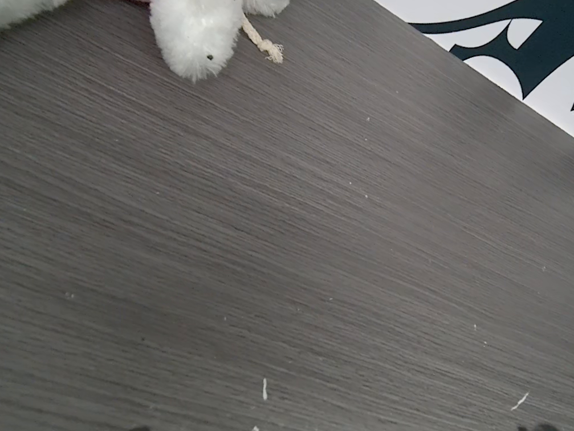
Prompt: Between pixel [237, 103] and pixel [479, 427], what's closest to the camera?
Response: Pixel [479, 427].

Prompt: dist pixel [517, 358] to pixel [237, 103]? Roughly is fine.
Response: Roughly 27 cm.

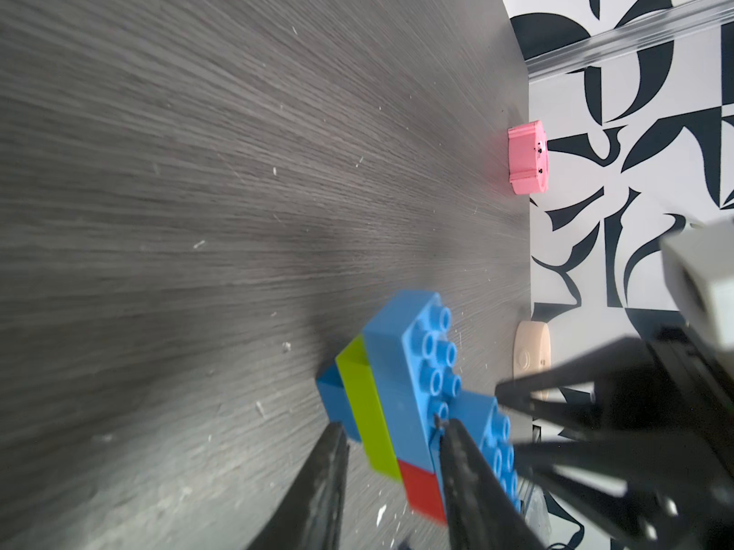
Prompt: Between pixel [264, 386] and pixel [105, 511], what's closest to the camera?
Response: Pixel [105, 511].

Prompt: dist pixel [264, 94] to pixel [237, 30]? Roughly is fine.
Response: Roughly 2 cm.

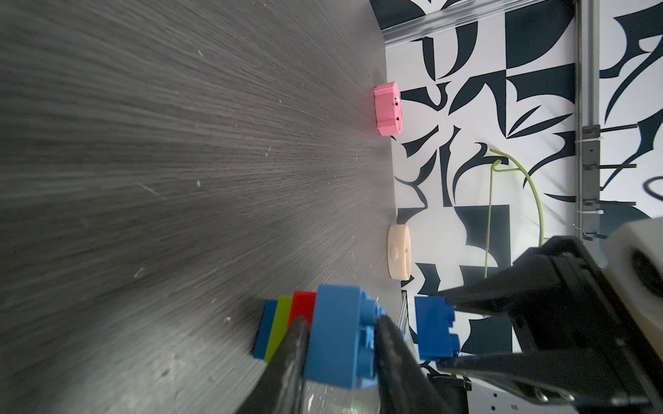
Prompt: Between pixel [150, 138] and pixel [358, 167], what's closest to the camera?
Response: Pixel [150, 138].

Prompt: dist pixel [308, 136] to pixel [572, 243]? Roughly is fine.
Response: Roughly 21 cm.

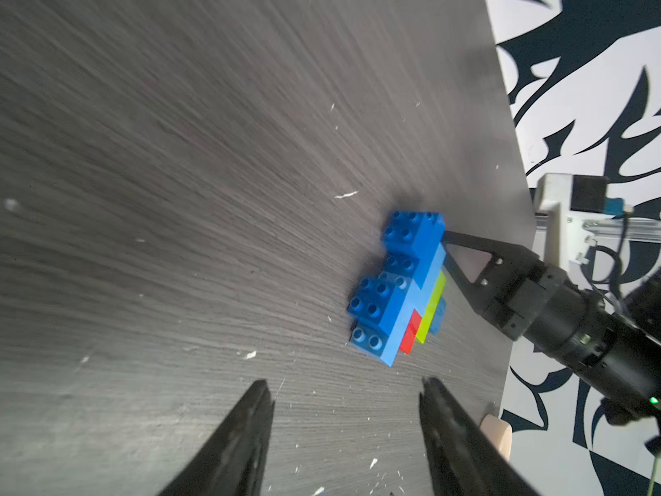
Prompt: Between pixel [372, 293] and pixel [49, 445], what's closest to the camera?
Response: Pixel [49, 445].

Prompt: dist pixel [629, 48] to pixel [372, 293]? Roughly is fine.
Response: Roughly 51 cm.

